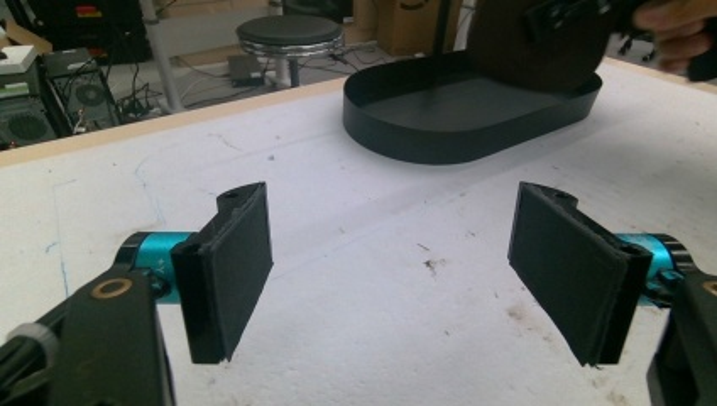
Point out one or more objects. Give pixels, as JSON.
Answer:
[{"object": "pouch", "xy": [525, 43]}, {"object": "tray", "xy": [440, 127]}]

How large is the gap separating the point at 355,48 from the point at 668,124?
104.98 inches

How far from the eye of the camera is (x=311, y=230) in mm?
233

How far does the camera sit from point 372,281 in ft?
0.665

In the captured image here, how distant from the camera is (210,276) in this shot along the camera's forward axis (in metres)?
0.071

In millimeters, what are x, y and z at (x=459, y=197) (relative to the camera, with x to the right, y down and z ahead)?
(72, -4, 264)

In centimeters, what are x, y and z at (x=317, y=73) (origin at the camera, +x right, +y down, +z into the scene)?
(-26.6, -82.6, 233.8)

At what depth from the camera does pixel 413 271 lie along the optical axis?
0.208 m

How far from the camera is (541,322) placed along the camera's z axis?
18.5 cm

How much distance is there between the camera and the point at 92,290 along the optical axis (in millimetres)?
65

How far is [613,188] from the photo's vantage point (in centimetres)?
27.9

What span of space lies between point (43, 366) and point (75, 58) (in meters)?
1.805

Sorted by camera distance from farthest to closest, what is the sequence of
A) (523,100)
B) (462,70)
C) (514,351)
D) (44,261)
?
(462,70) > (523,100) > (44,261) > (514,351)

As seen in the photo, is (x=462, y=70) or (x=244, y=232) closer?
(x=244, y=232)

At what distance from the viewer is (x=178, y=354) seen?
0.545 ft

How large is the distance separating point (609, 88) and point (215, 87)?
81.52 inches

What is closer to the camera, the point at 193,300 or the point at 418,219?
the point at 193,300

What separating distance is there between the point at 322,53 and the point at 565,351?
3.448 ft
